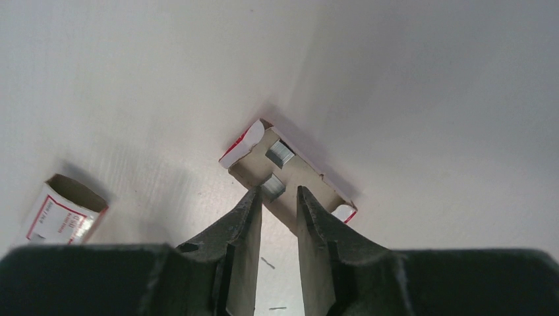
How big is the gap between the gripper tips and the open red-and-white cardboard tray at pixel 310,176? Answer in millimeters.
28 mm
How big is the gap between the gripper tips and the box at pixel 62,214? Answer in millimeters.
140 mm
